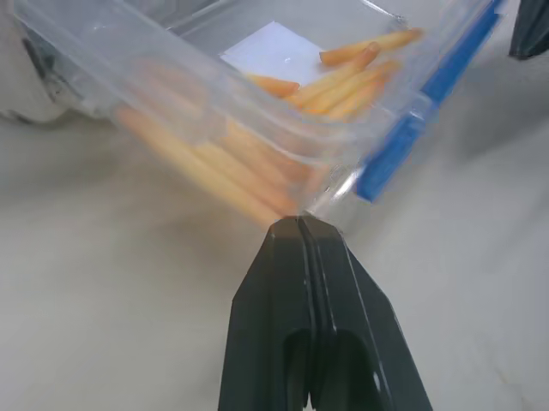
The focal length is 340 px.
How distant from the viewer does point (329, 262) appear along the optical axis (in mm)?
68

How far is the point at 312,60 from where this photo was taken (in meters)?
0.195

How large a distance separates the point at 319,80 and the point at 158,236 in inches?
4.56

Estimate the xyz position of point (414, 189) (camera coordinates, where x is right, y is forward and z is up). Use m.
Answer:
(0.071, 0.172, 0.009)

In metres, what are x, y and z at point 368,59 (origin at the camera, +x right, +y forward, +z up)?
(0.054, 0.192, 0.085)

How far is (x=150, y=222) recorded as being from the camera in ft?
0.484

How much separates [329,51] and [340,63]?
0.041 feet

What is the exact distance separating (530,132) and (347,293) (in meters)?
0.206

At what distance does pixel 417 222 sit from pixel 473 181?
0.151ft

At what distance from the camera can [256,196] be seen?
0.128m

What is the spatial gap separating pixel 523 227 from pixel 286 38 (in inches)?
6.48

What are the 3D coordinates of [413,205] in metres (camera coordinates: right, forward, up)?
(0.069, 0.167, 0.001)

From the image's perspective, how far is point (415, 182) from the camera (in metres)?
0.174

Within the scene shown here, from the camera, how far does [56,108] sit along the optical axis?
0.156 metres

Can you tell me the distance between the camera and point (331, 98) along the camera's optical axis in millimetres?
169

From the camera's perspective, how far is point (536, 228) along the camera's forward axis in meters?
0.169

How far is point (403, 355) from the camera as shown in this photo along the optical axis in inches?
2.24

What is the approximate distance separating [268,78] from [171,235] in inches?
3.78
